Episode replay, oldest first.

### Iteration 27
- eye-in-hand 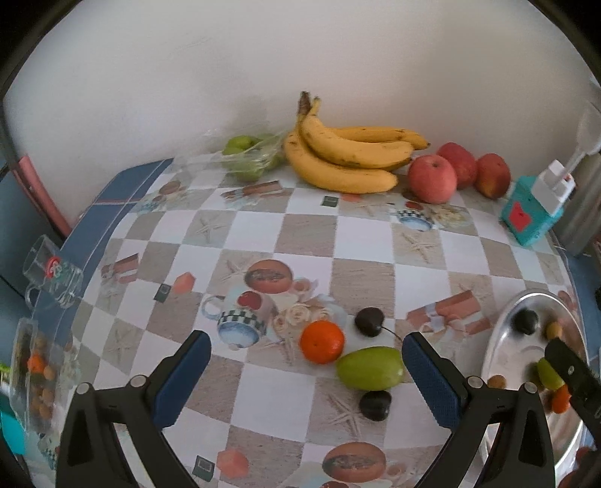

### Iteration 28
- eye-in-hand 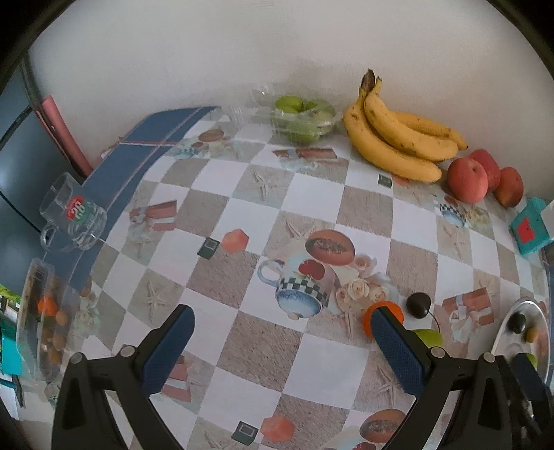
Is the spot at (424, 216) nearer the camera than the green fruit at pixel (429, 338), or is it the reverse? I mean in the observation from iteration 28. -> green fruit at pixel (429, 338)
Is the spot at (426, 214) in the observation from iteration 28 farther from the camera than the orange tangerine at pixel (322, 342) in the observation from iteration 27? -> yes

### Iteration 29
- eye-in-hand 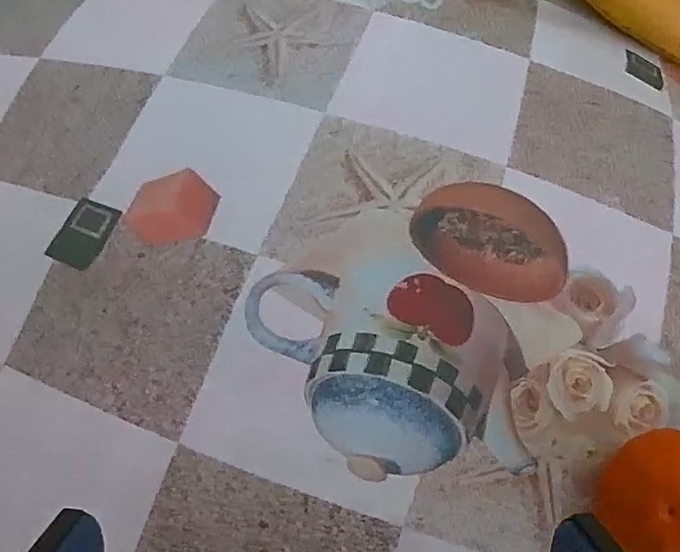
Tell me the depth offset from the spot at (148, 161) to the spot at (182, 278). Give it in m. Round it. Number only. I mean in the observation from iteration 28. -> -0.11
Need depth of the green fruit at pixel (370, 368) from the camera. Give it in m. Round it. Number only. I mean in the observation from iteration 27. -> 0.16
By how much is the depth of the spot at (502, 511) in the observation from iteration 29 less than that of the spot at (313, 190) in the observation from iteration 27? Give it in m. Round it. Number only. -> 0.18
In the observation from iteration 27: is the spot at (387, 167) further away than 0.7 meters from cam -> no
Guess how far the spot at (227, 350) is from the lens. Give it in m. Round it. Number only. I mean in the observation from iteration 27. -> 0.20
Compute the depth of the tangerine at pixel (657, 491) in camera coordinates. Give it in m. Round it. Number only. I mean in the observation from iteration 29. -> 0.11
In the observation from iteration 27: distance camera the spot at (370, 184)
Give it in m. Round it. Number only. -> 0.28
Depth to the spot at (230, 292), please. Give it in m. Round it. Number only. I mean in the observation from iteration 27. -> 0.24
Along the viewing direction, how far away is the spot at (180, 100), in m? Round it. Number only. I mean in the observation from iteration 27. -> 0.34
